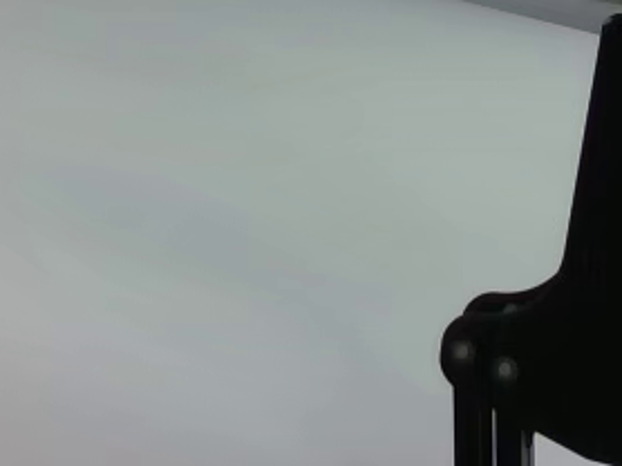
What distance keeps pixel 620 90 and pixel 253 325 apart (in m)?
0.193

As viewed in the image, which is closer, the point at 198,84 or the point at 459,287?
the point at 459,287

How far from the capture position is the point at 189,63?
62.8cm

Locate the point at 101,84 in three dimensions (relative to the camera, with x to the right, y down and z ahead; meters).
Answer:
(-0.091, -0.065, 0.588)

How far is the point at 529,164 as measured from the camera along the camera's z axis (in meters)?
0.585

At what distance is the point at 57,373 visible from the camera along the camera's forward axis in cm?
38.8

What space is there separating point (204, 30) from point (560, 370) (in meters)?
0.429

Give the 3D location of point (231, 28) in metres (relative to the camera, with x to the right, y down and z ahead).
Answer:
(-0.040, -0.104, 0.684)

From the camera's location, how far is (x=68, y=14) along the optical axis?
66.2cm

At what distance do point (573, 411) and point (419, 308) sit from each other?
0.180m

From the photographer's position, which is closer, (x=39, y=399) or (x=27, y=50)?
(x=39, y=399)

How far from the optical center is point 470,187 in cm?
55.3

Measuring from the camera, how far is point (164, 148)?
537 mm

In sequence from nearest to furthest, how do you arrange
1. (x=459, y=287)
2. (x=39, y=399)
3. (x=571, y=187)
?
1. (x=39, y=399)
2. (x=459, y=287)
3. (x=571, y=187)

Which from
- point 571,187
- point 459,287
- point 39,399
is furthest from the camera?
point 571,187

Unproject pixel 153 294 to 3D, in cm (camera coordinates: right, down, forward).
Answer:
(-5.0, 2.0, 43.4)

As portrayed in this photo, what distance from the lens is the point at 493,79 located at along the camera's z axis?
2.217ft

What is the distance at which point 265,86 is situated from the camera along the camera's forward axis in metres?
0.617

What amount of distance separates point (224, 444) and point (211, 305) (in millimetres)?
71

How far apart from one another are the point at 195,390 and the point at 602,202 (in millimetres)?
162

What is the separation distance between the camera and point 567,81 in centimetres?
69.1

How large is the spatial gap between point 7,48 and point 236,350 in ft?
0.837

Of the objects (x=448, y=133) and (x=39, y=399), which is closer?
(x=39, y=399)
